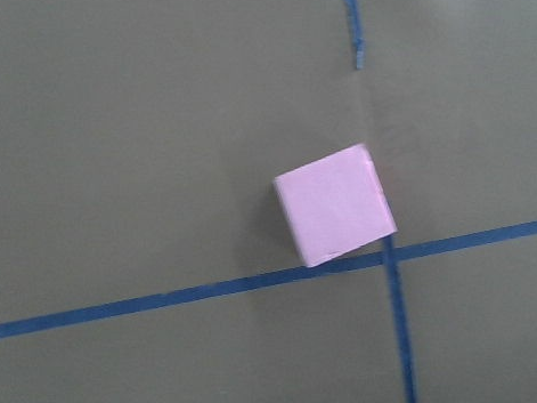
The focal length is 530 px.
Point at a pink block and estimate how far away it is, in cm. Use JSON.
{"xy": [333, 201], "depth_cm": 33.6}
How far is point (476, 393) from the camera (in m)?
0.390
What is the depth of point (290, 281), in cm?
38.5
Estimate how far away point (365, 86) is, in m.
0.407
